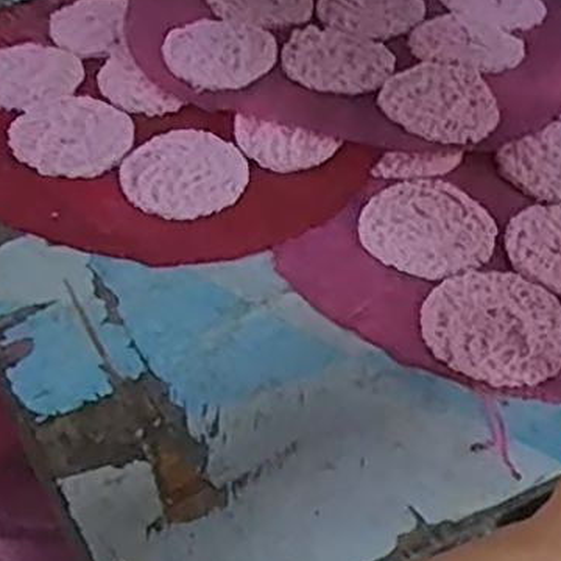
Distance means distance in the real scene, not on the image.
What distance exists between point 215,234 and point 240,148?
0.074 metres

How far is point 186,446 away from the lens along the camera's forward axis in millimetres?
463

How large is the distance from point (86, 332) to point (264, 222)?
0.135m

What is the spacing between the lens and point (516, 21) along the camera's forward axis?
0.729 metres

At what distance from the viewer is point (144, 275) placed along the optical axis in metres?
0.549

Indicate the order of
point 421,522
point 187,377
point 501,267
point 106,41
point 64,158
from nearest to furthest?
point 421,522 < point 187,377 < point 501,267 < point 64,158 < point 106,41

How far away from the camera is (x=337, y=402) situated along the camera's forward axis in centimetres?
48.4

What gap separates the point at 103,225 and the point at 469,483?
273 mm

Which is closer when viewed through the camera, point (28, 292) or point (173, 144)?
point (28, 292)

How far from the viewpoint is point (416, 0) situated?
74.2 cm

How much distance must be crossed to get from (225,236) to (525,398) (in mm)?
203

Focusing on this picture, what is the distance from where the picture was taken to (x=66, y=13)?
2.414 ft

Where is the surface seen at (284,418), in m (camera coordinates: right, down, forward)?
(0.002, 0.070, 0.476)

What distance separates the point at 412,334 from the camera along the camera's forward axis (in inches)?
20.30

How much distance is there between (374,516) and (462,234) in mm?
200

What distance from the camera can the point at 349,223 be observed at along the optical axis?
57.7 cm

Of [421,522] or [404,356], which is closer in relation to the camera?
[421,522]

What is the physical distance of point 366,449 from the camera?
462 millimetres

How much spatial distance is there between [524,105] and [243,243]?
22.9 cm

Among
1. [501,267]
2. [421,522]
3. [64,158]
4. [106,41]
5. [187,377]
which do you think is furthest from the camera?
[106,41]

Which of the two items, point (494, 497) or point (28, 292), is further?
point (28, 292)

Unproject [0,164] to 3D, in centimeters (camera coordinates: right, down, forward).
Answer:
(-17.9, -7.4, 61.2)

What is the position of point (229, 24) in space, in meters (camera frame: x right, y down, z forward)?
(-0.037, -0.187, 0.705)
